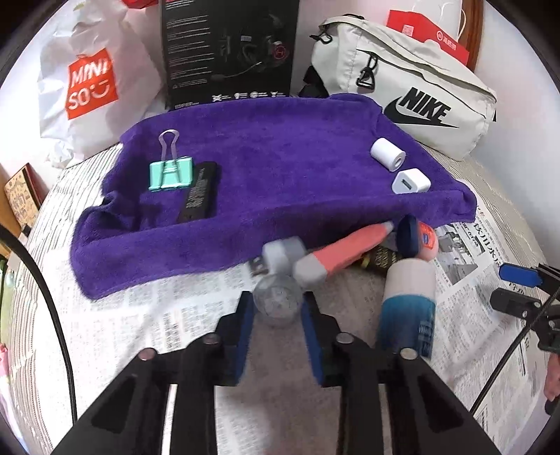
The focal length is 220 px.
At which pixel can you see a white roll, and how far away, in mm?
[386,154], 197 mm

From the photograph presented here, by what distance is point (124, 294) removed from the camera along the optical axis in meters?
0.12

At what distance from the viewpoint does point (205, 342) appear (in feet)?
0.24

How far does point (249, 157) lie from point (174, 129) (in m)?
0.11

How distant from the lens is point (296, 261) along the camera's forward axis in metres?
0.12

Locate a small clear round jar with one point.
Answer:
(278, 299)

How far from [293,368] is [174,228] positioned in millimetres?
103

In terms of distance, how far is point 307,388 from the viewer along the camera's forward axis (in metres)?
0.10

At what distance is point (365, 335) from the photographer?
0.12 metres

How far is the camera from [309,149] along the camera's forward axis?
0.720ft

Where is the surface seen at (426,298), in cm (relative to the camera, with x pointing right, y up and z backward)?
(8.3, -3.1, -9.6)

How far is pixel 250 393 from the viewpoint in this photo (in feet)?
0.31

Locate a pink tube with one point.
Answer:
(344, 250)

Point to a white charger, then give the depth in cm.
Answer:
(410,181), 16.7 cm

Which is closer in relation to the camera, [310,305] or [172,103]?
[310,305]

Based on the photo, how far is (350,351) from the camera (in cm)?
6.9

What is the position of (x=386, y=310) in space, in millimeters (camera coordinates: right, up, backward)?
(58, -36, -99)

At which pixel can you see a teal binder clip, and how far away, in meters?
(171, 173), 0.168 meters

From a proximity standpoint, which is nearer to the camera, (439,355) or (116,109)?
(439,355)

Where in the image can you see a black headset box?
(227, 49)

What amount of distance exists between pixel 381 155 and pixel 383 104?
14.2 cm

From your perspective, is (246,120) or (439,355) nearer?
(439,355)

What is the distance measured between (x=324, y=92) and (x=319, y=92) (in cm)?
1.1
